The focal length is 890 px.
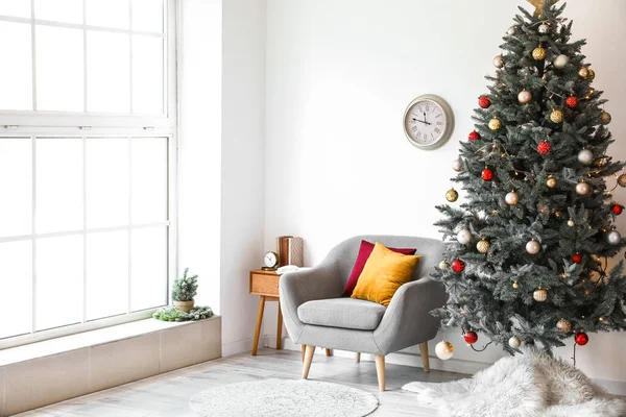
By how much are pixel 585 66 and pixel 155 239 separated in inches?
115

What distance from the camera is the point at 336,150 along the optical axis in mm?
6000

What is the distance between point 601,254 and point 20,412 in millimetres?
3115

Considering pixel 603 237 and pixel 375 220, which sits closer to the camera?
pixel 603 237

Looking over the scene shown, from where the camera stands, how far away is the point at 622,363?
16.6ft

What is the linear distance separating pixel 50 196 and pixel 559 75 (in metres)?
2.89

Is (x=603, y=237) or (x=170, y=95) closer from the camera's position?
(x=603, y=237)

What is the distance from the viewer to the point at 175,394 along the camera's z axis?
499 centimetres

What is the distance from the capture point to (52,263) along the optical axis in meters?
5.13

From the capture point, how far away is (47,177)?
509 cm

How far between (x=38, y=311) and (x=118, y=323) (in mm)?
657

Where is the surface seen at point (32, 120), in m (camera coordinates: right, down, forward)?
(-1.56, -0.49, 4.98)

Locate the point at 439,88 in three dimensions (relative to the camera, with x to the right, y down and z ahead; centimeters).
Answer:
(79, -75, 558)

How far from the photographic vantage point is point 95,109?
5.43 metres

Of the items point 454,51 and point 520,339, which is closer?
point 520,339

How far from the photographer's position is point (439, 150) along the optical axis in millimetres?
5602

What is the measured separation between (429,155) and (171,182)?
5.69 feet

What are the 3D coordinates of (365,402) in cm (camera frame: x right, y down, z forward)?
(28, 104, 478)

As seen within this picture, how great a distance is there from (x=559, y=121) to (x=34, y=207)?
2882 millimetres

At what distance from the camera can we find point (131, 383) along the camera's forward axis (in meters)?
5.23

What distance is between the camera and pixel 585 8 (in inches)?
200
